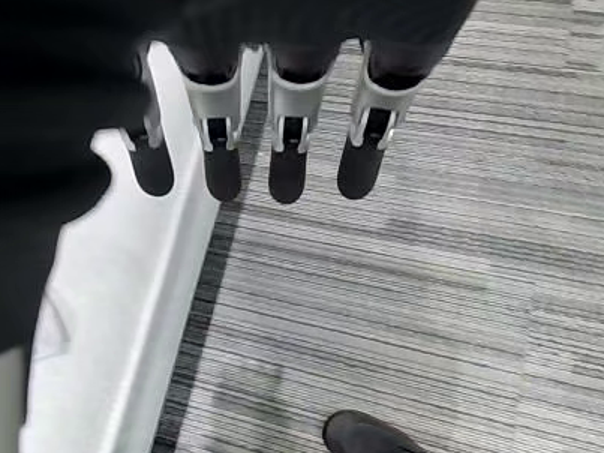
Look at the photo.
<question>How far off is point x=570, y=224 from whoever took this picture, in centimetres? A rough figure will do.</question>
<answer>62 cm</answer>
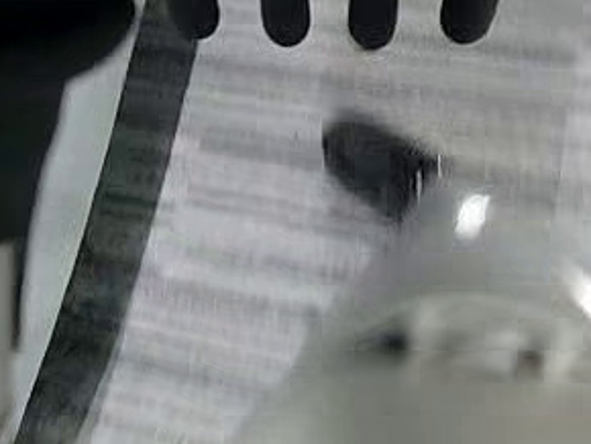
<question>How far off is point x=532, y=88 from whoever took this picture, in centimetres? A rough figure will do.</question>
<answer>57 cm</answer>
